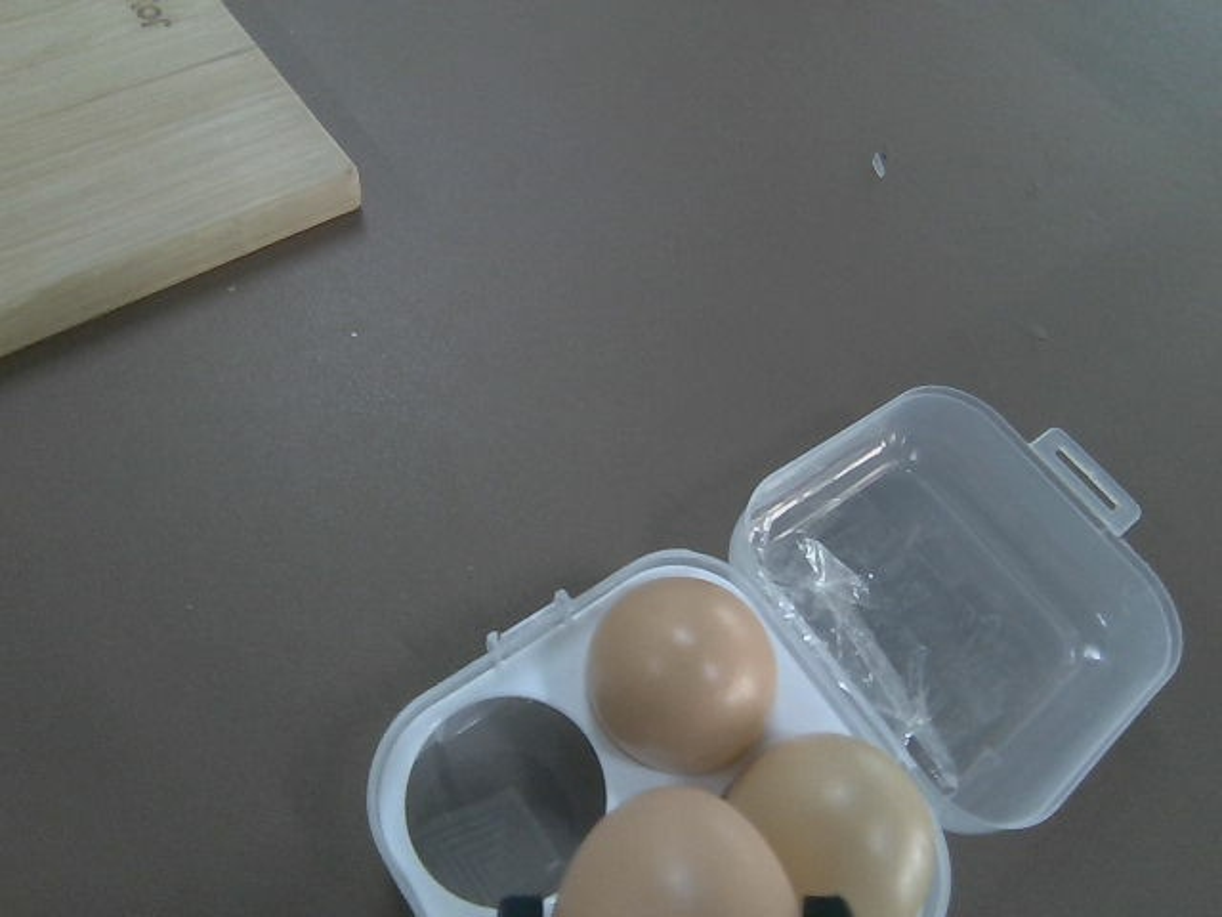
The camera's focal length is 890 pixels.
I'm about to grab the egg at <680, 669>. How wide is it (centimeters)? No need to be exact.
Measured across, the egg at <680, 669> comes to 4 centimeters.

